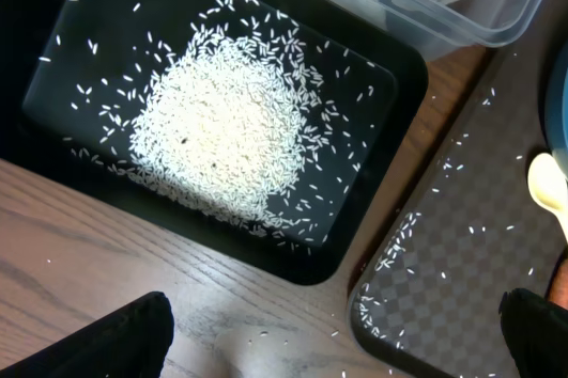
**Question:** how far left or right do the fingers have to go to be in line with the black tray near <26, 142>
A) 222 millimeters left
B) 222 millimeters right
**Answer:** A

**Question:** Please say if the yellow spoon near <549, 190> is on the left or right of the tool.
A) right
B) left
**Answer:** A

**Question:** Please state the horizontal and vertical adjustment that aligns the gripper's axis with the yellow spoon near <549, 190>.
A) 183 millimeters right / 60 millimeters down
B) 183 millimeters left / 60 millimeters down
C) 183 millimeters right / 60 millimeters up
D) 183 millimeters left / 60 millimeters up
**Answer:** A

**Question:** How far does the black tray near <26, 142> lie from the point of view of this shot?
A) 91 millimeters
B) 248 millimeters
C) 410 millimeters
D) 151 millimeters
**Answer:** B

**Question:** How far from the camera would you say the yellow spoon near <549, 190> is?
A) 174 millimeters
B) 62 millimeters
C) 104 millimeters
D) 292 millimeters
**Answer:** D

